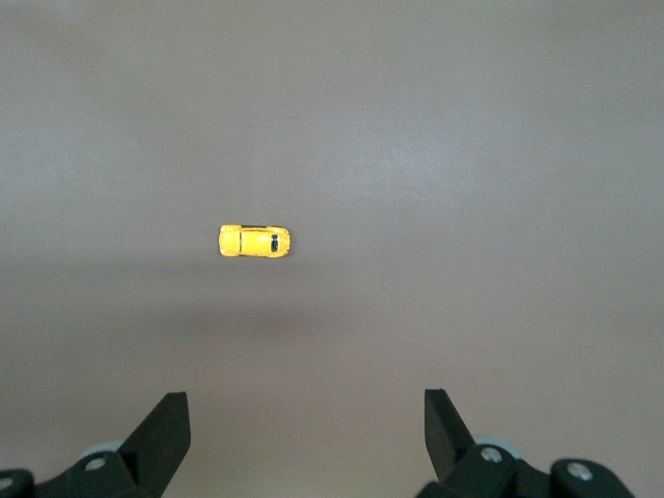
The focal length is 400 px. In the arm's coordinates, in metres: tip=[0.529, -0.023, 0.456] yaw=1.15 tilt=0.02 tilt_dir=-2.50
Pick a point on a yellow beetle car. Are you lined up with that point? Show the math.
Yellow beetle car: pixel (239, 239)
Where the gripper would land: (330, 258)
Offset right in the picture ≈ -0.131 m
Offset up in the picture ≈ 0.034 m
Picture right, in the arm's axes = (cos(yaw), sin(yaw)) = (cos(1.15), sin(1.15)) = (0.408, 0.913)
Picture up, in the arm's axes = (-sin(yaw), cos(yaw)) = (-0.913, 0.408)
Move = offset right × picture right + offset up × picture up = -0.131 × (0.408, 0.913) + 0.034 × (-0.913, 0.408) = (-0.084, -0.106) m
New position = tip + move = (0.529, -0.023) + (-0.084, -0.106) = (0.445, -0.129) m
Length of the move = √((-0.084)² + (-0.106)²) = 0.135 m
Lined up (within 0.02 m)? 0.135 ≥ 0.02, so no
